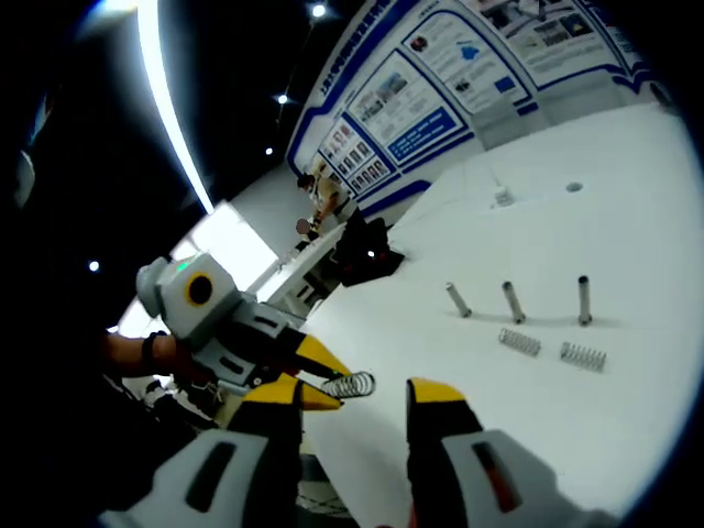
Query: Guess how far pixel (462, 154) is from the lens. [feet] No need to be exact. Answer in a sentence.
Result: The depth is 7 ft.
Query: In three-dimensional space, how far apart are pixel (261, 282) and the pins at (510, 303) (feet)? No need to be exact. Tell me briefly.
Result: Approximately 14 ft.
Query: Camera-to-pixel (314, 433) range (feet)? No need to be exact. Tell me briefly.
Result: 1 ft, roughly.
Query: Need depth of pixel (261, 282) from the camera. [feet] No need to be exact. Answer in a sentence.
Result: It's 14 ft away.
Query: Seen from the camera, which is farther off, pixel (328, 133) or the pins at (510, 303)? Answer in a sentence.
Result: My answer is pixel (328, 133).
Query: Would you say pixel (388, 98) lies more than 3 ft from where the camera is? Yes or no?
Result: yes
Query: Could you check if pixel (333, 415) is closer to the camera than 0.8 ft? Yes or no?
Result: no
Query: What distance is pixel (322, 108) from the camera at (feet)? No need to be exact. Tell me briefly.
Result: 9 ft.
